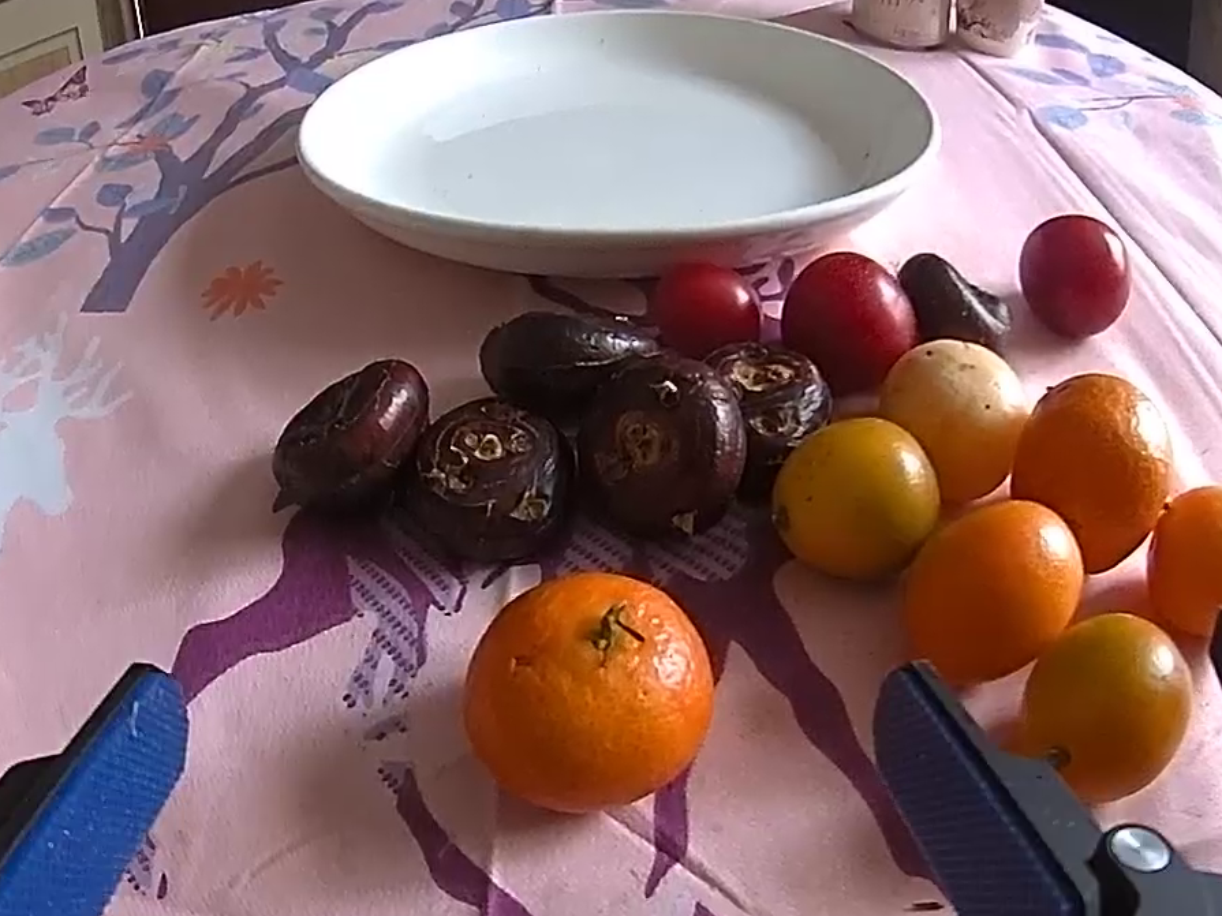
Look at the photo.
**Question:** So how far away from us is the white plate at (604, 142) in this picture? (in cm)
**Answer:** I'd estimate 34.4 cm.

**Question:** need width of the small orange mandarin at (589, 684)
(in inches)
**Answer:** Best guess: 1.7 in.

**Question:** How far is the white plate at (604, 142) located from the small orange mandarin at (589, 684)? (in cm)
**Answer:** Around 27.0 cm.

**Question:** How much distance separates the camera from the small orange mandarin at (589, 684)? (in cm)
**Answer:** 13.4 cm or so.

